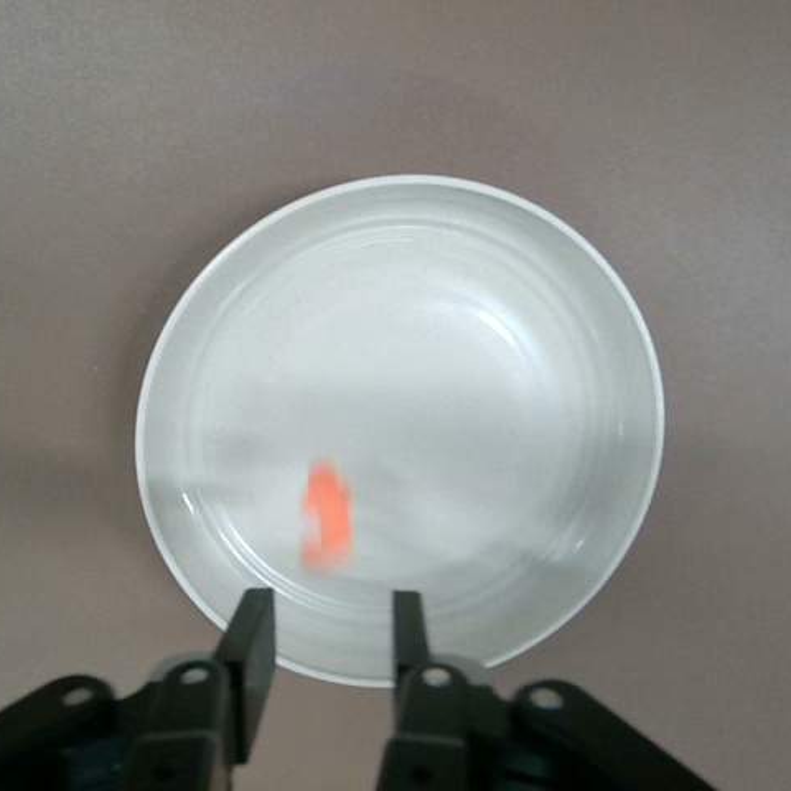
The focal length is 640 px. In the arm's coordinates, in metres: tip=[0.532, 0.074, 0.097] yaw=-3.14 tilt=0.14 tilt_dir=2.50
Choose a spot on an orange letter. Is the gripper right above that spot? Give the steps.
Orange letter: pixel (327, 516)
Spot straight below the gripper: (321, 498)
Offset right in the picture ≈ 0.002 m
Offset up in the picture ≈ -0.008 m
Picture right, in the arm's axes = (cos(yaw), sin(yaw)) = (cos(-3.14), sin(-3.14)) = (-1.000, -0.002)
Picture up, in the arm's axes = (-sin(yaw), cos(yaw)) = (0.002, -1.000)
Move = offset right × picture right + offset up × picture up = 0.002 × (-1.000, -0.002) + (-0.008) × (0.002, -1.000) = (-0.002, 0.008) m
Goal = tip + move = (0.532, 0.074) + (-0.002, 0.008) = (0.530, 0.082) m
Distance to move = √((-0.002)² + 0.008²) = 0.008 m
Lined up (within 0.02 m)? 0.008 < 0.02, so yes
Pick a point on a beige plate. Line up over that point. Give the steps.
Beige plate: pixel (506, 365)
Spot straight below the gripper: (321, 498)
Offset right in the picture ≈ 0.075 m
Offset up in the picture ≈ 0.052 m
Picture right, in the arm's axes = (cos(yaw), sin(yaw)) = (cos(-3.14), sin(-3.14)) = (-1.000, -0.002)
Picture up, in the arm's axes = (-sin(yaw), cos(yaw)) = (0.002, -1.000)
Move = offset right × picture right + offset up × picture up = 0.075 × (-1.000, -0.002) + 0.052 × (0.002, -1.000) = (-0.075, -0.052) m
Goal = tip + move = (0.532, 0.074) + (-0.075, -0.052) = (0.457, 0.022) m
Distance to move = √((-0.075)² + (-0.052)²) = 0.091 m
Lined up to begin with (within 0.02 m)? 0.091 ≥ 0.02, so no
